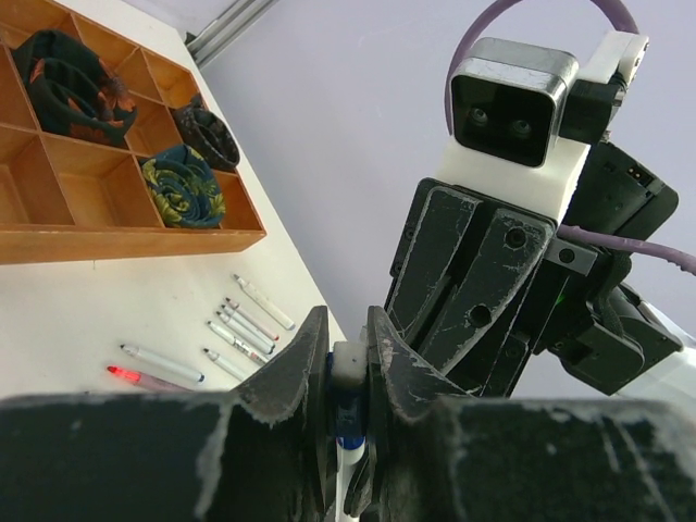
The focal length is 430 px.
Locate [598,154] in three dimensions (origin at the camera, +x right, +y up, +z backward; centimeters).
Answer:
(12.6, 5.4, -21.8)

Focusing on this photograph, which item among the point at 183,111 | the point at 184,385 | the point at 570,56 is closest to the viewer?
the point at 570,56

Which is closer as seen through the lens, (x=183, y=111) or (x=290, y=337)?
(x=183, y=111)

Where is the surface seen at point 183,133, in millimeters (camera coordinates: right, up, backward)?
(-195, 145, -481)

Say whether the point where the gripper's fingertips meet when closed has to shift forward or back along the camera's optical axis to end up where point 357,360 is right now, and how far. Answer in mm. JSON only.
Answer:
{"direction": "back", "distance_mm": 37}

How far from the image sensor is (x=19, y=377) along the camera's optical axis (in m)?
0.276

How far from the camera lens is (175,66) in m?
0.553

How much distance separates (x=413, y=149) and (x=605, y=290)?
497 millimetres

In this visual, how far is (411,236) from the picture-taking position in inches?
7.52

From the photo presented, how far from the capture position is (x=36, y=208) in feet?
1.071

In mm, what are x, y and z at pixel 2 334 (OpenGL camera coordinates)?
(-235, -50, -280)

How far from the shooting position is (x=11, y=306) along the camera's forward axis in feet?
0.961

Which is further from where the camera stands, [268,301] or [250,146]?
[250,146]

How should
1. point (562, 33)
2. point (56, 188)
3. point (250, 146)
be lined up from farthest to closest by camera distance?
1. point (250, 146)
2. point (562, 33)
3. point (56, 188)

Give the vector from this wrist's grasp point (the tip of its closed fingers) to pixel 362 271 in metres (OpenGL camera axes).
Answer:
(0.017, 0.000, -0.605)

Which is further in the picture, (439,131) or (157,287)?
(439,131)

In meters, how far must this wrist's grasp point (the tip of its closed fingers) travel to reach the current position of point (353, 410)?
0.044

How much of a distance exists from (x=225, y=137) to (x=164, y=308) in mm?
247

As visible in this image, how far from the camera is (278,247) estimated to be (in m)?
0.662

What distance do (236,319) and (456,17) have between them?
0.553 m

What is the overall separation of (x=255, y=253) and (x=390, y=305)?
1.467ft

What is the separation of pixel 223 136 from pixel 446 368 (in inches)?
18.87

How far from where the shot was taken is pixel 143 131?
498 millimetres

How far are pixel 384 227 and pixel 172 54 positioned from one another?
43.6cm

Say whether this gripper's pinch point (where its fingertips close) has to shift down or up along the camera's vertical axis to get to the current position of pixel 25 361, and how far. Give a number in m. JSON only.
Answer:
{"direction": "down", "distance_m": 0.049}

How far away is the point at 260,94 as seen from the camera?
76.4 centimetres

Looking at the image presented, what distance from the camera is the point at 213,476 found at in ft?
0.108
